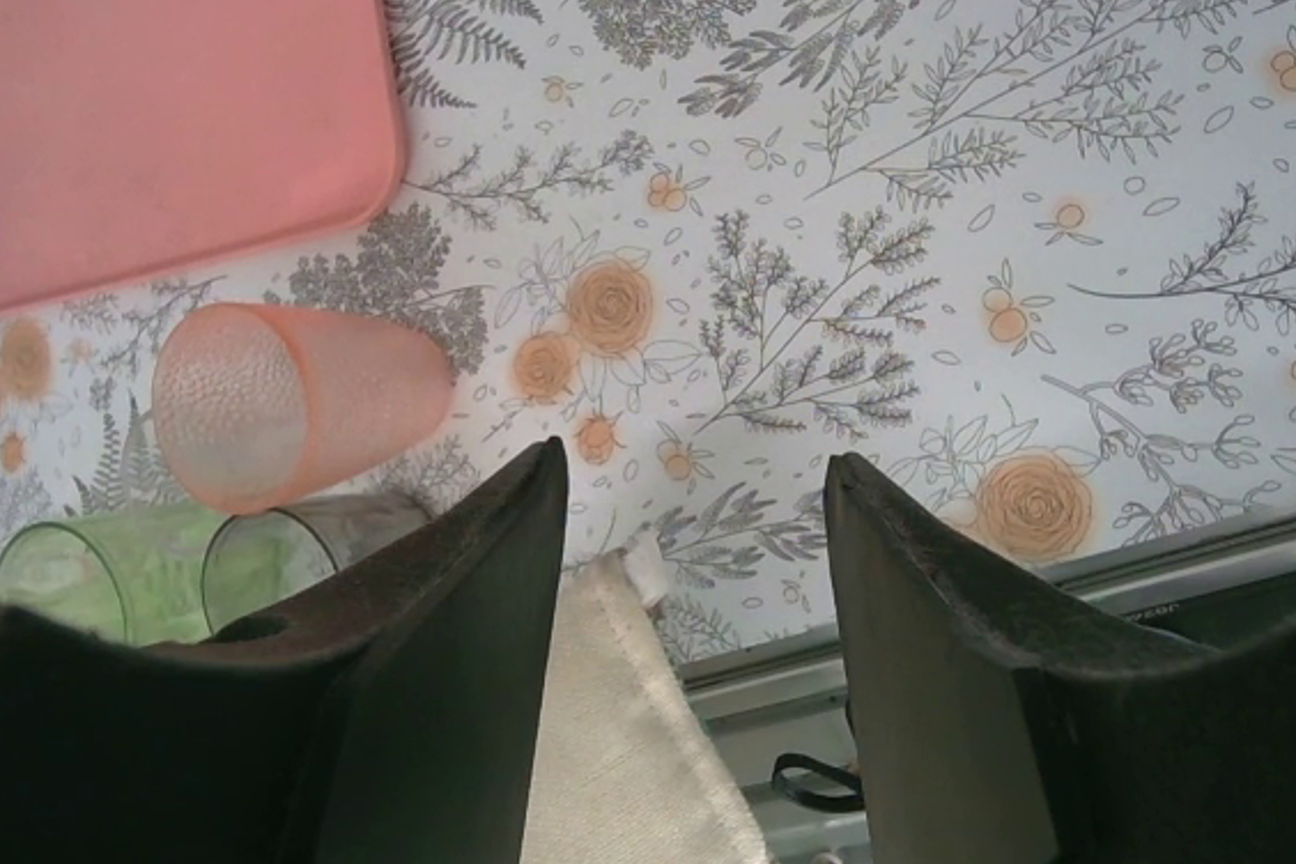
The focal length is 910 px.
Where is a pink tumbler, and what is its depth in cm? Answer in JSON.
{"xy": [279, 398], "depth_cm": 31.2}
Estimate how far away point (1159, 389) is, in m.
0.305
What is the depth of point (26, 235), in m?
0.491
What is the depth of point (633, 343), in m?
0.372
